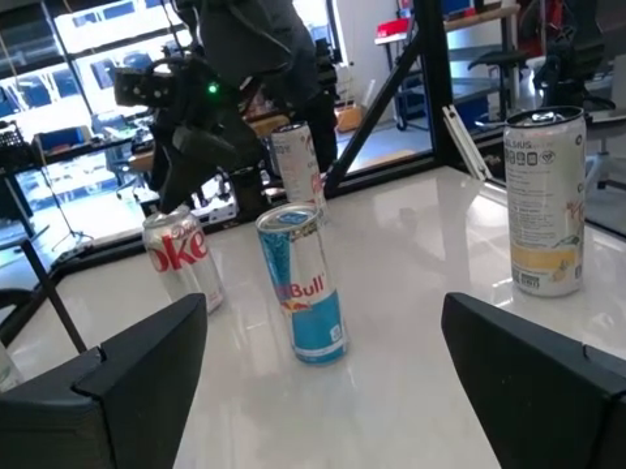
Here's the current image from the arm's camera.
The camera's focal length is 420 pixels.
The estimated depth of the aluminium beverage can seen at column 547, row 130 from the camera is 32 cm.
The z-distance from the camera to the silver lid seen at column 288, row 216 is 34 cm.
The scene depth at the red-and-white can seen at column 291, row 138 is 61 cm.
The longest side of the aluminium beverage can seen at column 547, row 130 is approximately 16 cm.
